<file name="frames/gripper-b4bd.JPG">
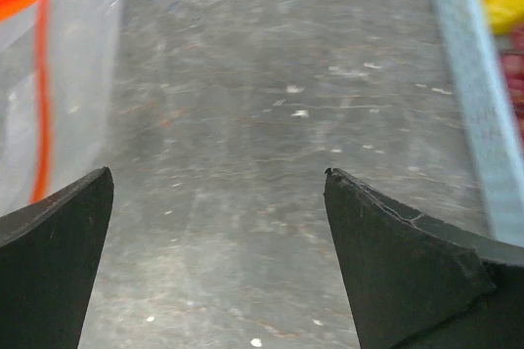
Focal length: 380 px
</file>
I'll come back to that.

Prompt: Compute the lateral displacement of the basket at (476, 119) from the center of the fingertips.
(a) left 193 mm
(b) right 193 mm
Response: b

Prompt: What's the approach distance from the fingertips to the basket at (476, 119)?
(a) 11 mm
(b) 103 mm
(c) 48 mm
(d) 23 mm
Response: b

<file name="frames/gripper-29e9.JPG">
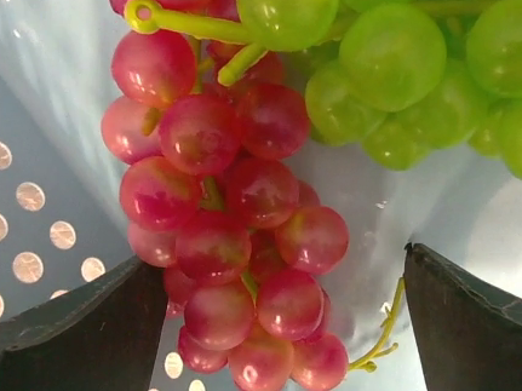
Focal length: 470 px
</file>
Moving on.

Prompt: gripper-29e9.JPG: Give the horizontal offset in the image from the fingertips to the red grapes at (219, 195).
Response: left 15 mm

